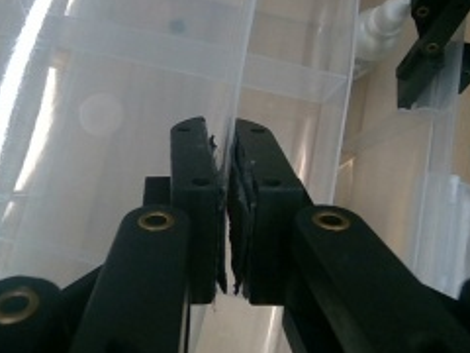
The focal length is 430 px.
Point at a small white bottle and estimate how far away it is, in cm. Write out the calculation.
Location: (380, 20)
Edges: (357, 26), (396, 43)
Size in pixels = sqrt((396 - 357)^2 + (43 - 26)^2) = 43 px
Real size ≈ 2.6 cm
Distance = focal length * real size / size in pixels = 430 * 2.6 / 43 = 26.0 cm
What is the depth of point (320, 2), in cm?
32.3
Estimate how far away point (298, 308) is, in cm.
7.9
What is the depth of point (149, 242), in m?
0.071
